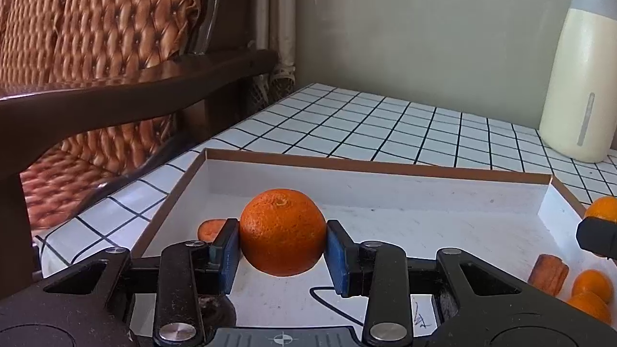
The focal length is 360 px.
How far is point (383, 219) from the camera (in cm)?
28.8
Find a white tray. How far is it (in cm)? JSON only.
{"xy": [379, 167], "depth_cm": 29.3}
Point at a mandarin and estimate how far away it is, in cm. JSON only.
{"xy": [281, 232], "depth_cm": 13.1}
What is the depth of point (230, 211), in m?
0.290
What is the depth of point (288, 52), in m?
0.694
